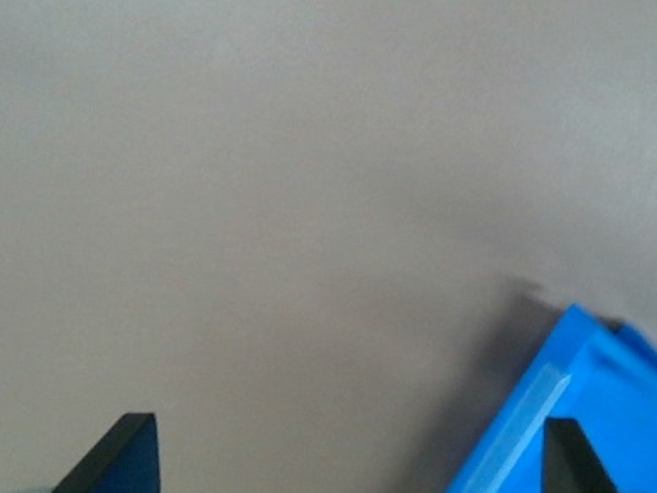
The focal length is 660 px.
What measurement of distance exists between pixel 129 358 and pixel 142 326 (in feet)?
0.104

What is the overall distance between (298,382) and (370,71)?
267mm

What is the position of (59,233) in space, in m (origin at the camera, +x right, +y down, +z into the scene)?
(-0.211, -0.011, 0.539)

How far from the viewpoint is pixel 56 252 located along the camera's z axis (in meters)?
0.544

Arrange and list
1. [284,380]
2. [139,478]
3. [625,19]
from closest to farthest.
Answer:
1. [139,478]
2. [625,19]
3. [284,380]

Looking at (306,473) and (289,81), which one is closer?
(289,81)

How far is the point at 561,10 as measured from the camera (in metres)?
0.477

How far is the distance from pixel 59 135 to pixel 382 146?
0.247 metres

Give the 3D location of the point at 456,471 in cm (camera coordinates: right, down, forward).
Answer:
(11.6, 20.2, 59.0)

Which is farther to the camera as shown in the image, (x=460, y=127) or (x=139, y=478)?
(x=460, y=127)

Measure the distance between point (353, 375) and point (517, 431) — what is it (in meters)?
0.144

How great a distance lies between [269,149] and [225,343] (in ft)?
0.552

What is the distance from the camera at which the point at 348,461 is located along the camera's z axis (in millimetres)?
590

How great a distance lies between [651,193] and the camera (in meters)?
0.513

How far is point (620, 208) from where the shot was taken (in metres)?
0.518

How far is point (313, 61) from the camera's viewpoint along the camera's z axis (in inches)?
19.47

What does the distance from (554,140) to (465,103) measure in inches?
3.10

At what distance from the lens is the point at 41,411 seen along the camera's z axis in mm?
586

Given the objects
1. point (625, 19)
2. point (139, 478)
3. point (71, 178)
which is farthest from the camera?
point (71, 178)

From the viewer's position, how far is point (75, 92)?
1.658 feet

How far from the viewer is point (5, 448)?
1.961 feet

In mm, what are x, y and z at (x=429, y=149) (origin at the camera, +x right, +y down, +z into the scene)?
(81, -77, 511)
